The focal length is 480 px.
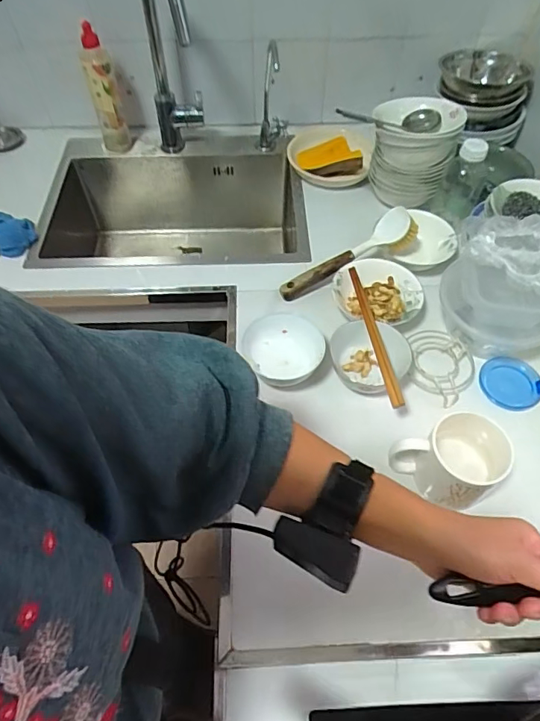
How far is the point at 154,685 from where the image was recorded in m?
0.435

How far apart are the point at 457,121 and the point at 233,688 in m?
0.884

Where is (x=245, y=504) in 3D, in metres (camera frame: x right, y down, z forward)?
(-0.021, 0.126, 0.420)

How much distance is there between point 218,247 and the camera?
1.126 metres

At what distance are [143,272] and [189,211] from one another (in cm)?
33.9

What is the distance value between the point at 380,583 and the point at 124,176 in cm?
89.8

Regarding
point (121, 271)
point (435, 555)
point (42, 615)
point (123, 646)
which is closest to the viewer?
point (42, 615)

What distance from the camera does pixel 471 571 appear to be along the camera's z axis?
36.3 centimetres

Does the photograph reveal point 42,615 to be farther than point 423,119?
No

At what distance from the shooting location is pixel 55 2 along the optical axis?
31.86 inches

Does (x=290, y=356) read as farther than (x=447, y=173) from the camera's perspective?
No

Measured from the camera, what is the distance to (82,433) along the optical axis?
11.03 inches

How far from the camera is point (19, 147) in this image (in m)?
0.998

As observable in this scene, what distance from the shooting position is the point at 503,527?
1.234 feet

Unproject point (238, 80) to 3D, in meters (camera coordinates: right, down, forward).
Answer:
(-0.063, -0.551, 0.947)

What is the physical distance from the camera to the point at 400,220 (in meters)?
0.748

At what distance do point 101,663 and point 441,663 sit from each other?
45.3 centimetres

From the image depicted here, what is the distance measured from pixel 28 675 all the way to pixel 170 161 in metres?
0.946

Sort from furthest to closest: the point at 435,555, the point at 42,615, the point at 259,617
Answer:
1. the point at 259,617
2. the point at 435,555
3. the point at 42,615

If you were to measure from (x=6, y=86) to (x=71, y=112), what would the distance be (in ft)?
0.521

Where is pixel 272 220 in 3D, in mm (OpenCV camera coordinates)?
(6, -320, 1099)

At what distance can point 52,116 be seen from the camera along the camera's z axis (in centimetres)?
97.3

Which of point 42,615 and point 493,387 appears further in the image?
point 493,387
